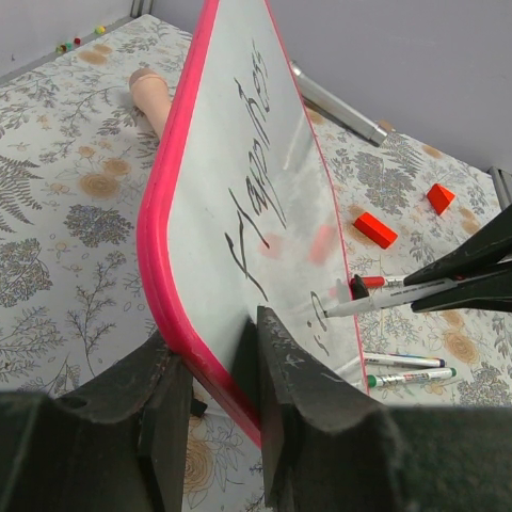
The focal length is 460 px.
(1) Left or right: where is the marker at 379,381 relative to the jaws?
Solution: right
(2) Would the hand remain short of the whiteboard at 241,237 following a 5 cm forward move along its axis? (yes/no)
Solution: no
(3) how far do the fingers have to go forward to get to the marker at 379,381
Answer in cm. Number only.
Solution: 9.5
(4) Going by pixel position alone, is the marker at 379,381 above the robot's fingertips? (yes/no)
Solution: no
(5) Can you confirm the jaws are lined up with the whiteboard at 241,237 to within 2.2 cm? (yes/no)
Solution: yes
